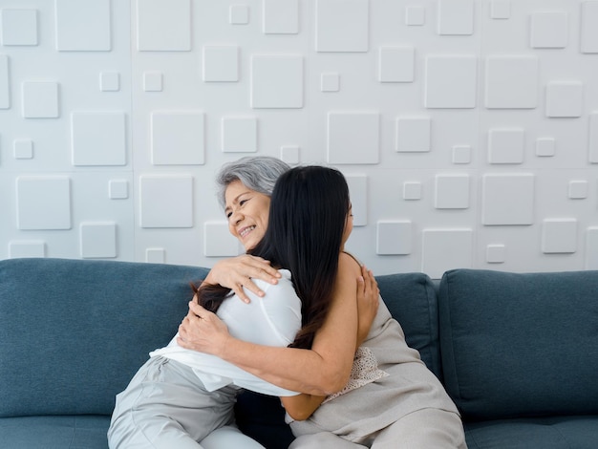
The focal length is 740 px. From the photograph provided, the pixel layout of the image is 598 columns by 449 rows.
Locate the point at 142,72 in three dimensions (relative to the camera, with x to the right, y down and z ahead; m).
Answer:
(-0.50, -0.49, 2.37)

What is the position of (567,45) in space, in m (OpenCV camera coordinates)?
(0.91, -0.61, 2.50)

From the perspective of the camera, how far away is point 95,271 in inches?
85.7

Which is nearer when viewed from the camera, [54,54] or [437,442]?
[437,442]

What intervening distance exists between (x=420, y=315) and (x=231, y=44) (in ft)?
3.44

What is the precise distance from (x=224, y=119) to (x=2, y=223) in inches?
30.8

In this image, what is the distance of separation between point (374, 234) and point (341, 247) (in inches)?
25.4

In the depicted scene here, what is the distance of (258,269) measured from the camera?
1.72 m

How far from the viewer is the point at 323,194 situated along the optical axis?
175 cm

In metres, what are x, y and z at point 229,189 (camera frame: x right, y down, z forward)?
(-0.20, -0.10, 2.15)

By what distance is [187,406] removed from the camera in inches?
72.2

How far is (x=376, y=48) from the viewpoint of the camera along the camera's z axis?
2.44 metres

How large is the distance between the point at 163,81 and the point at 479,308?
122 centimetres

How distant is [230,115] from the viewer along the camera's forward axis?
241cm

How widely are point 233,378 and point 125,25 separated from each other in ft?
4.00

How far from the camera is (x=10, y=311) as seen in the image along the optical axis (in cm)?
210

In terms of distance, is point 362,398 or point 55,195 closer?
point 362,398

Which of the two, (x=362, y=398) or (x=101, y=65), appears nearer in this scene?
(x=362, y=398)

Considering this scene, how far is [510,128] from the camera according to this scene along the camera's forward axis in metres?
2.50

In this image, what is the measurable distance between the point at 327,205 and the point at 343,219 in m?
0.06

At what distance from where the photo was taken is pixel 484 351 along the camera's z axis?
221 cm
